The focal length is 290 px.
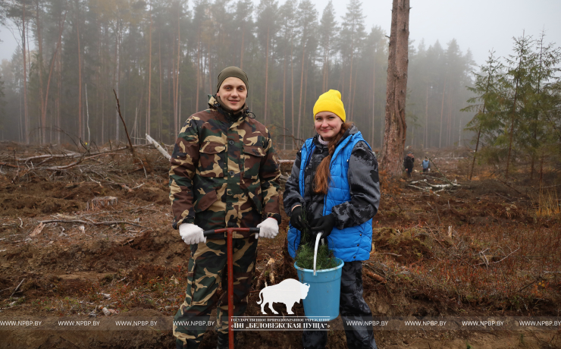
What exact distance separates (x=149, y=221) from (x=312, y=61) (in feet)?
131

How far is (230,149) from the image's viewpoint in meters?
2.45

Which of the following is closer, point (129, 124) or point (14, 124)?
point (129, 124)

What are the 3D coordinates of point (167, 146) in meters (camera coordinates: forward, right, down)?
(12.89, -5.06, -1.24)

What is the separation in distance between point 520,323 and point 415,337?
4.15 feet

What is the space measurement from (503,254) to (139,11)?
37.6 meters

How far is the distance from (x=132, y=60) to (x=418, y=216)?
41.0 metres

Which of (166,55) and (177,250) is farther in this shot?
(166,55)

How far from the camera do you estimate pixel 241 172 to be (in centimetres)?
246

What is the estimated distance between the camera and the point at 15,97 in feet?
167

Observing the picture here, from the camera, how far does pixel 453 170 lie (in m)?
19.3

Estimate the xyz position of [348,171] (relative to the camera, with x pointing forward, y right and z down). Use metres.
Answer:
(2.31, 0.55, -0.03)

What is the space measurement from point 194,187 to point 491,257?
16.2ft

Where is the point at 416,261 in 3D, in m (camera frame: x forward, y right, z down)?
(4.66, 2.21, 1.41)

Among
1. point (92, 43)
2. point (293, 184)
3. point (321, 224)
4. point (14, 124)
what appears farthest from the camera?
point (14, 124)

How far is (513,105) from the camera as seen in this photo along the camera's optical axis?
12258mm

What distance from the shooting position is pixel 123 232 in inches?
227

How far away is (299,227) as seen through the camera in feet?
7.93

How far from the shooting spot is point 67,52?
99.7 ft

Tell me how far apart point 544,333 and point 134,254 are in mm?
5622

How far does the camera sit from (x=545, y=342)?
295 centimetres

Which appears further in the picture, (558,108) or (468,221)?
(558,108)

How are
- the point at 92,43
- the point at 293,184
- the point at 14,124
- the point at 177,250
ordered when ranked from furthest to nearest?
the point at 14,124
the point at 92,43
the point at 177,250
the point at 293,184
